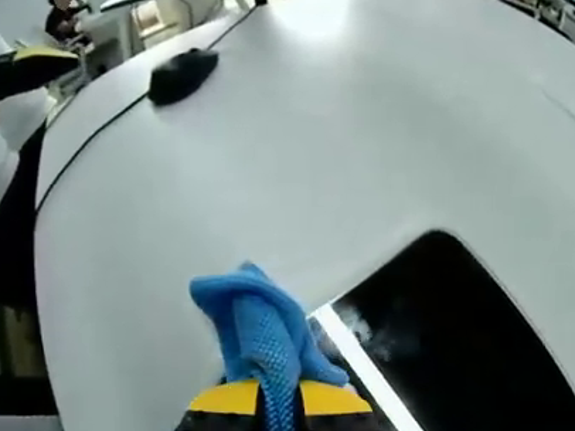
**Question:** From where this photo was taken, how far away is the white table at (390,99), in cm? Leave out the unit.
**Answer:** 24.6

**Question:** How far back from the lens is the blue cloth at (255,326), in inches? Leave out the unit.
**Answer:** 4.4

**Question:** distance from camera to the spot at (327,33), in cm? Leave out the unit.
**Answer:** 35.3

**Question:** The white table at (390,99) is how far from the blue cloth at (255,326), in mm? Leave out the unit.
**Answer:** 227

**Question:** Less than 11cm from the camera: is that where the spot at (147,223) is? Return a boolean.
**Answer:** false

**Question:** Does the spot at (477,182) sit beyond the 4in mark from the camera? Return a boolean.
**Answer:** true

